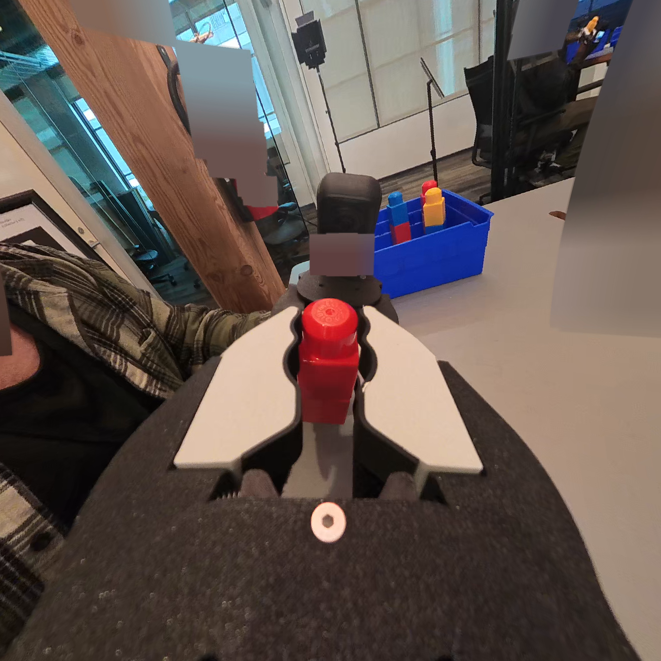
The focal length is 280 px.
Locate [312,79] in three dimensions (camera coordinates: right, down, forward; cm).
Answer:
(-25.0, -347.6, 384.3)

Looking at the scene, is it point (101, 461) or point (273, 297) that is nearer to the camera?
point (101, 461)

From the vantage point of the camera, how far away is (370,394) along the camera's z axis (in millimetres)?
80

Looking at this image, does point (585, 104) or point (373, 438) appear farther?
point (585, 104)

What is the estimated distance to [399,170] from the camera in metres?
4.619

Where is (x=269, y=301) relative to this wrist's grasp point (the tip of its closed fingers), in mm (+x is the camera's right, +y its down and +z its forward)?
(-194, -83, 734)

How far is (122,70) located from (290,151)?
430.0 centimetres

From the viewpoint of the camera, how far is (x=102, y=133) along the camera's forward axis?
3666mm

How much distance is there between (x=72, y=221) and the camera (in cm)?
176.2

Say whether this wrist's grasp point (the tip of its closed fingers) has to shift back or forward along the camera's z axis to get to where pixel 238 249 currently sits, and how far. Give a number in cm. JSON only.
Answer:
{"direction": "forward", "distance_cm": 63.1}

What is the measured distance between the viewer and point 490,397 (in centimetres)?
29.9

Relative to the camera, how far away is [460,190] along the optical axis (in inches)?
124.68

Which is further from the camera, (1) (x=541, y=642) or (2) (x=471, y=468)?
(2) (x=471, y=468)

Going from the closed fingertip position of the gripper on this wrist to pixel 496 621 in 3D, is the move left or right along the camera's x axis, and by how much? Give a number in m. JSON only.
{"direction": "right", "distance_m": 0.023}

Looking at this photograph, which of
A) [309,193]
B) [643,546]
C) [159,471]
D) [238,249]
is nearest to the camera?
[159,471]

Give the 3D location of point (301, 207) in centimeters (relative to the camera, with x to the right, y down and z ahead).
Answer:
(-49.1, -210.7, 473.4)

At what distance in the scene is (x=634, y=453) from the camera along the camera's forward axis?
223 mm

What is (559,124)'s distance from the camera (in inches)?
72.42

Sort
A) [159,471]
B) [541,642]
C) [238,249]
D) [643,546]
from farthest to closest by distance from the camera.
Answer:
[238,249] → [643,546] → [159,471] → [541,642]

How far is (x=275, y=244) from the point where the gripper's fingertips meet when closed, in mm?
2482

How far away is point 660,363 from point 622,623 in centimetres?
23.4

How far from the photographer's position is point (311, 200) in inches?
182.46

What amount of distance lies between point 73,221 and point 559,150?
3385 millimetres

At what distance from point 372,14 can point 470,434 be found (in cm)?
552.5

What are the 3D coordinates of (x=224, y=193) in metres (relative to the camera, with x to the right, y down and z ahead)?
(-0.275, -0.356, 0.723)

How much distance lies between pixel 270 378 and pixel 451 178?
4.451 metres

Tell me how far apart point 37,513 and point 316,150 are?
16.411 ft
